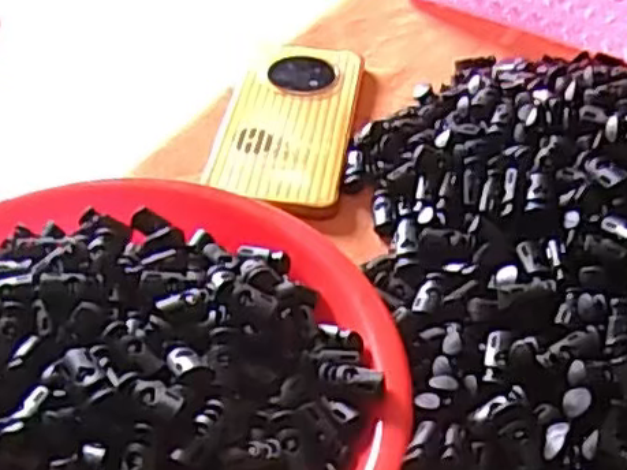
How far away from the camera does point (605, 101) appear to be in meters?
0.438

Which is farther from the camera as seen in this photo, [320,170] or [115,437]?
[320,170]

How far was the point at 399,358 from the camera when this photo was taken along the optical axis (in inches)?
14.74

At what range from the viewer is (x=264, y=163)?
0.495 meters

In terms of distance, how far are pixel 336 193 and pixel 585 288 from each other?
0.151 m

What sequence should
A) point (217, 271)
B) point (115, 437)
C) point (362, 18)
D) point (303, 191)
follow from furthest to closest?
point (362, 18) → point (303, 191) → point (217, 271) → point (115, 437)

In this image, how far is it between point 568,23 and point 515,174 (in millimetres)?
198

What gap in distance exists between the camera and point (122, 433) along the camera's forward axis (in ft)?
1.064

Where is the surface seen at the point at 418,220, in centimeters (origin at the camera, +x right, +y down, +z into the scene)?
(5.5, -0.8, 45.4)

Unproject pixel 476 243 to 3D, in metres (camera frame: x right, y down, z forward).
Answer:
(0.081, 0.004, 0.432)

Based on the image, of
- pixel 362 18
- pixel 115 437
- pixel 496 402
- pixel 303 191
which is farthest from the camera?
pixel 362 18

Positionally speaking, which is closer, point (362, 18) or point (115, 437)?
point (115, 437)

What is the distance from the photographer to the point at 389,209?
0.472 meters

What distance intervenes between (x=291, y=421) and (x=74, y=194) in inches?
7.21

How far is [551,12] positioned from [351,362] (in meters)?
0.337

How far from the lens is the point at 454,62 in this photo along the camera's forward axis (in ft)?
1.960

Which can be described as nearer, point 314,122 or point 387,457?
point 387,457

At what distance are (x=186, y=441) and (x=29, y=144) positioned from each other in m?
0.470

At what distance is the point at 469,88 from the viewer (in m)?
0.516

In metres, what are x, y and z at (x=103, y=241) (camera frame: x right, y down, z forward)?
(-0.100, 0.003, 0.414)

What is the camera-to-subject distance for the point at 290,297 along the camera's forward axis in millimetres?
389

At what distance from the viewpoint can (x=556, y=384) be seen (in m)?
0.360

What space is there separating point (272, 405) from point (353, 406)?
3.3cm
